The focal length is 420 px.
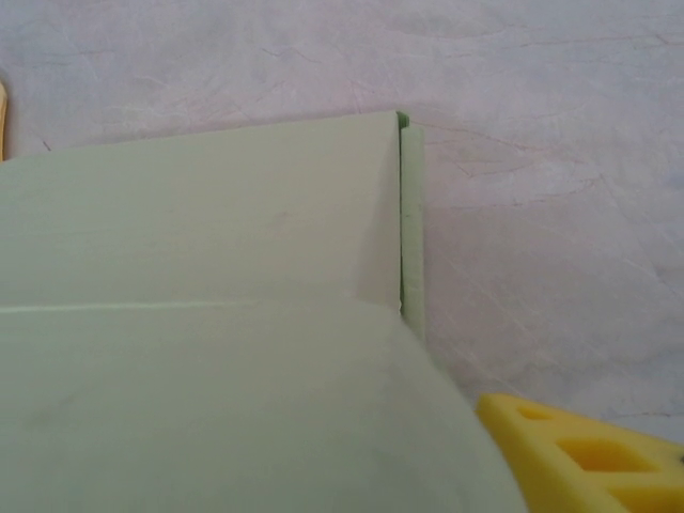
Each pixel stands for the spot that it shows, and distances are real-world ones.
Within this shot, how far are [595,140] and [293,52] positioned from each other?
0.134m

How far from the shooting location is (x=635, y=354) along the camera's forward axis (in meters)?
0.130

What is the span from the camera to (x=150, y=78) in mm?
209

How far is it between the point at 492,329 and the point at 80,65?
0.243m

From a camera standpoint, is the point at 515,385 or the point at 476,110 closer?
the point at 515,385

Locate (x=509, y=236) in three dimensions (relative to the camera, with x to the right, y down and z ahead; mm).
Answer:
(61, -8, 149)

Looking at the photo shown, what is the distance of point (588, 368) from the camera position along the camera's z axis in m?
0.132

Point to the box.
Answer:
(204, 321)

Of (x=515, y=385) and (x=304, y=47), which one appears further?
(x=304, y=47)

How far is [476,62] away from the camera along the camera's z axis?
173 mm

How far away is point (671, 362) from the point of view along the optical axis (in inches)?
5.02

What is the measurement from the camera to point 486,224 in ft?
0.499

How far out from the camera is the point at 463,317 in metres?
0.144

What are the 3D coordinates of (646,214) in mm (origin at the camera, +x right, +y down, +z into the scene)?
(106, -15, 142)

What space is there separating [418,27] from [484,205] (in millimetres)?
90

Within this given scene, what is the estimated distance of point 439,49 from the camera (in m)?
0.179

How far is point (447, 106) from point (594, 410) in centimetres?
12.2

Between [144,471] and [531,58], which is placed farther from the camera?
[531,58]
